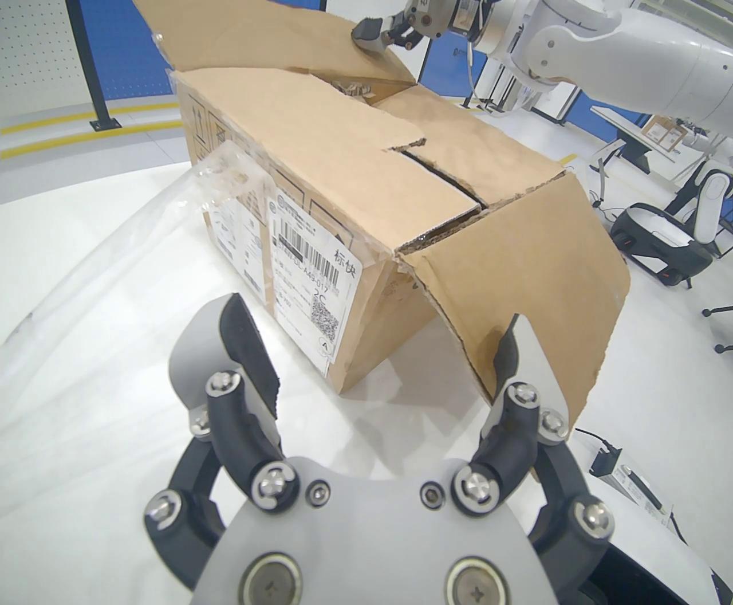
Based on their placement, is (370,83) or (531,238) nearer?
(531,238)

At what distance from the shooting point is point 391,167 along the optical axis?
0.556 feet

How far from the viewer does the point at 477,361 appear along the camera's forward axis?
12.5 cm

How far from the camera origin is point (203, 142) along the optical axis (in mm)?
205

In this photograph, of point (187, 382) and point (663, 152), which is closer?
point (187, 382)

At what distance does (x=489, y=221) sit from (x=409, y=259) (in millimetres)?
78

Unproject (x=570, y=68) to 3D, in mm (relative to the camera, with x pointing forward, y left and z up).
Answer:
(266, -208, 249)

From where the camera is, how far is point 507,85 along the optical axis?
4350mm

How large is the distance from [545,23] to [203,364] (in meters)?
0.413

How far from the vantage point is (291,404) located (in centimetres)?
22.7

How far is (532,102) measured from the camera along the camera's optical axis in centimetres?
521.5

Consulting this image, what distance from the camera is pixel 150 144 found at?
145.8cm

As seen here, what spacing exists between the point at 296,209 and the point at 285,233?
25 mm

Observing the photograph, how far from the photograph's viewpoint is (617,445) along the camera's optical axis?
3.416 feet

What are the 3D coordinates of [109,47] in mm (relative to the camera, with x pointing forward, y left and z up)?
(1265, 1399, 1347)

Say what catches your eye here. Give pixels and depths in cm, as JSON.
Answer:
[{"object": "white label", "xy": [312, 286], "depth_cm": 18.1}]

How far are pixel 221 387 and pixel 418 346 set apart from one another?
0.236 meters

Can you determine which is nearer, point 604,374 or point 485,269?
point 485,269
